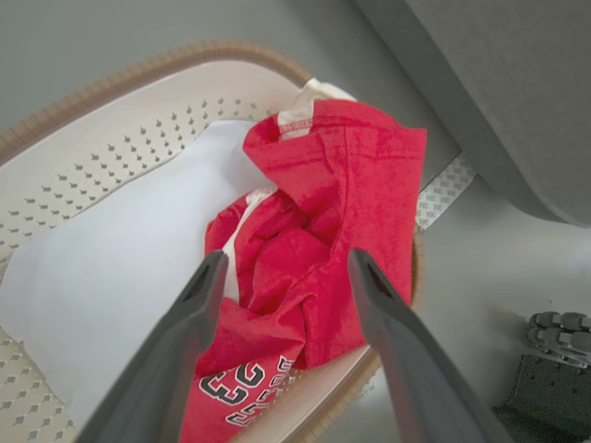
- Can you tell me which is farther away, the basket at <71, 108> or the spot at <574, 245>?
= spot at <574, 245>
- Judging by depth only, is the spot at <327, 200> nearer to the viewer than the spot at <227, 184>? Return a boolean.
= True
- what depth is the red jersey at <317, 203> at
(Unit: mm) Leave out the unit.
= 201
